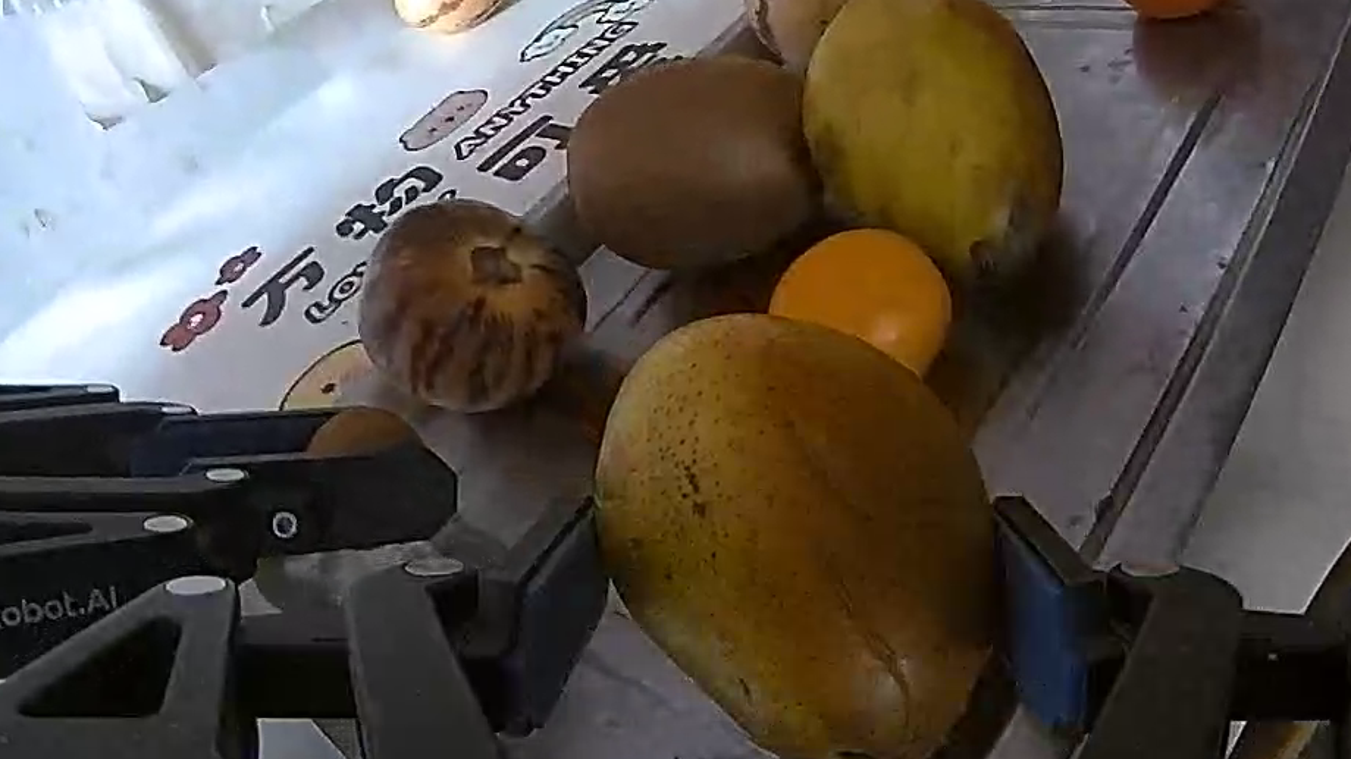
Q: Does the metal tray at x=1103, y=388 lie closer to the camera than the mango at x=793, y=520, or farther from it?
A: farther
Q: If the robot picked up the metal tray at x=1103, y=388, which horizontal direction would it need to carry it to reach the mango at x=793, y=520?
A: left
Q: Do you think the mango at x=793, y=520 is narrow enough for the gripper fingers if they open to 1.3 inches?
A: no
